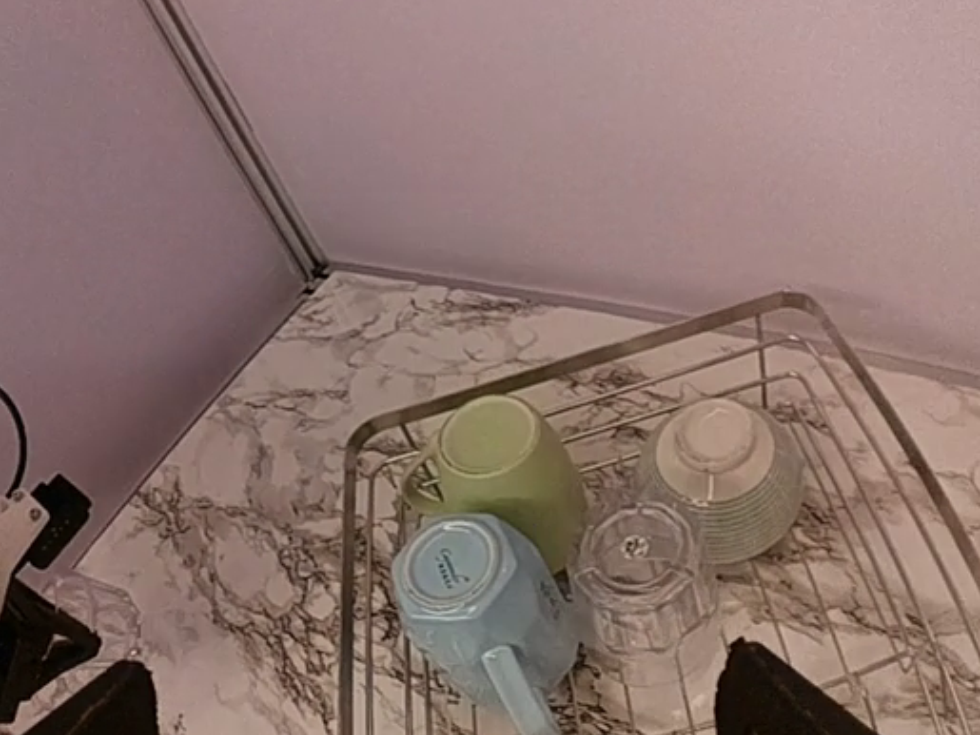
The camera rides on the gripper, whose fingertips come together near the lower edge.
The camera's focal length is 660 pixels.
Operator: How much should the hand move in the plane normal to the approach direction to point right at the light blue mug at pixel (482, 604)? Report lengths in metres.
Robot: right 0.024 m, down 0.125 m
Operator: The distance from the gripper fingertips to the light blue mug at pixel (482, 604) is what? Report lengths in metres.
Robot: 0.190 m
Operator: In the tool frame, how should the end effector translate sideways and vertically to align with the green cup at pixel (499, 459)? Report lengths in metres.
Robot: right 0.038 m, down 0.101 m
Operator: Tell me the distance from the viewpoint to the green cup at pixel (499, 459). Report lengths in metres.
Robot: 0.336 m
